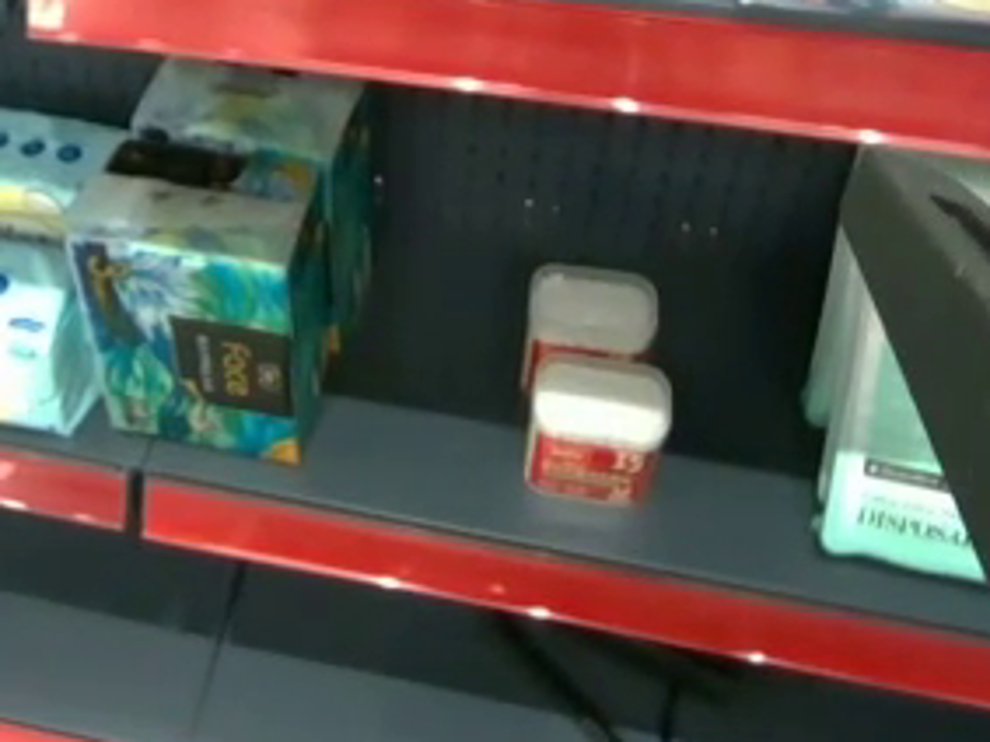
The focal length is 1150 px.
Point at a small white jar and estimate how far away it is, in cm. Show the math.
Location: (596, 393)
Opposite edges: (590, 497), (607, 358)
Span in the image = √((607 − 590)² + (497 − 358)²) = 140 px
Physical span ≈ 8.8 cm
Distance = focal length × physical span / span in the image = 1150 × 8.8 / 140 = 72.3 cm
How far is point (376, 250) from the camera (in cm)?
86.3
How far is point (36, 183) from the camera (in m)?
0.780
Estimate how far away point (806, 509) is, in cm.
72.4
